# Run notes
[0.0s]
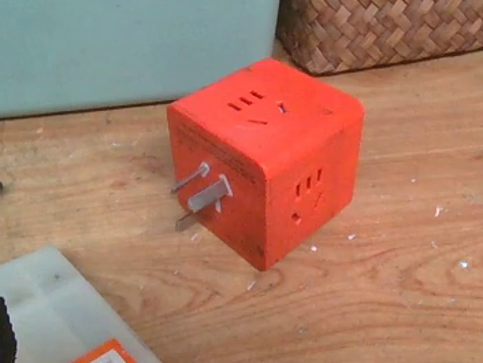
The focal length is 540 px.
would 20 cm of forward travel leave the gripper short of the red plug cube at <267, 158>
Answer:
no
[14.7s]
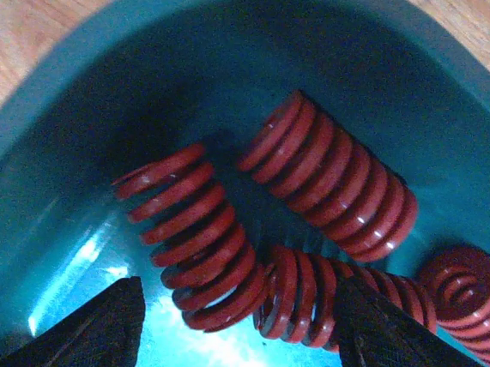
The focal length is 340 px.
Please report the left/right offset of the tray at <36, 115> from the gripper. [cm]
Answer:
3.1 left
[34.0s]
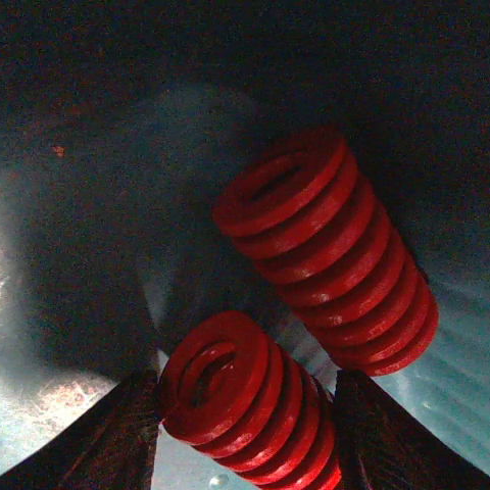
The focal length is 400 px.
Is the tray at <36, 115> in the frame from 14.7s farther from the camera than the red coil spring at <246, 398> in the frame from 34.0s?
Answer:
no
